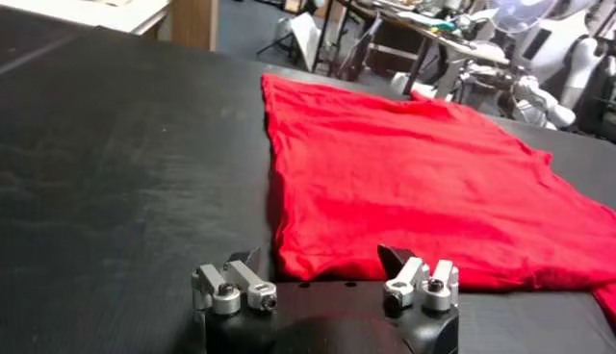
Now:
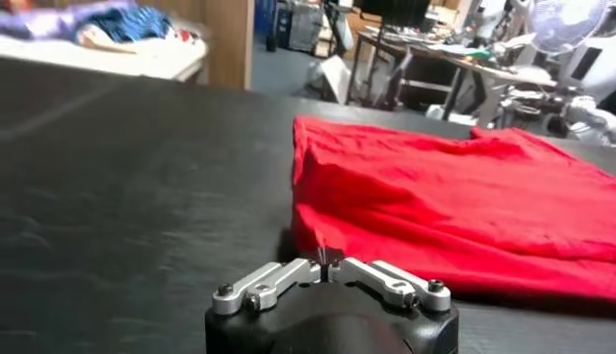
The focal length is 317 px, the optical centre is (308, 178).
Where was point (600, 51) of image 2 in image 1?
[549, 33]
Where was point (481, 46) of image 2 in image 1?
[448, 17]
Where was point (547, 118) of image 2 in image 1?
[497, 94]
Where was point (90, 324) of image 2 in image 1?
[84, 264]
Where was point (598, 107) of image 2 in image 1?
[540, 87]
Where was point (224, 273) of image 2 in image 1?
[197, 225]
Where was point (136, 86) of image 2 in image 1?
[96, 38]
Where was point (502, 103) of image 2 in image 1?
[461, 76]
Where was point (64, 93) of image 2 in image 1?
[17, 42]
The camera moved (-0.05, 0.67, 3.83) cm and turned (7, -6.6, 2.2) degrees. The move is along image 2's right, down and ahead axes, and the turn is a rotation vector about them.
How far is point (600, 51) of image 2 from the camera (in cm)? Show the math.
Match in image 1: (549, 33)
Lens distortion: small
Without the rotation = (549, 33) rotated by (-7, 6.6, -2.2) degrees = (592, 56)
Disparity in x = 592 - 600 = -8 px, too small to triangulate
Depth ≈ 158.4 cm
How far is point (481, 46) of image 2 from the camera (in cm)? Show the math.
Match in image 1: (448, 17)
Lens distortion: small
Without the rotation = (448, 17) rotated by (-7, 6.6, -2.2) degrees = (479, 50)
Disparity in y = 50 - 46 = 4 px, too small to triangulate
Depth ≈ 255.8 cm
